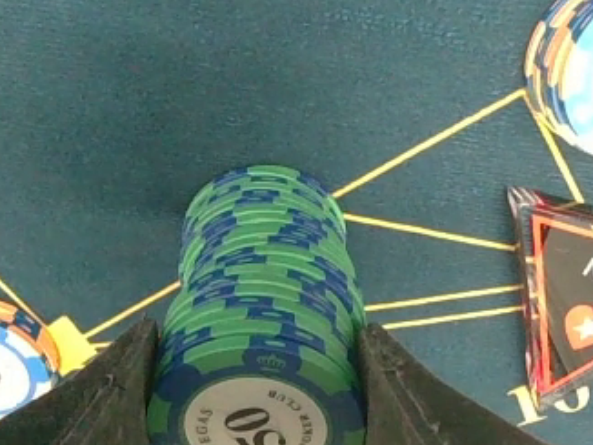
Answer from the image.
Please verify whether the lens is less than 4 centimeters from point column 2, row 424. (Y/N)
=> N.
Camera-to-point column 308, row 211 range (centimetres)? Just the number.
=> 16.0
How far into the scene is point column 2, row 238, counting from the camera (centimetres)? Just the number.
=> 18.7
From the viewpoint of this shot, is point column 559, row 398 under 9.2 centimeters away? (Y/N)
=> N.
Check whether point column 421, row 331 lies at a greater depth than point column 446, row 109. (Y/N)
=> Y.
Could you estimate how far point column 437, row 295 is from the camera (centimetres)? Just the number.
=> 19.5
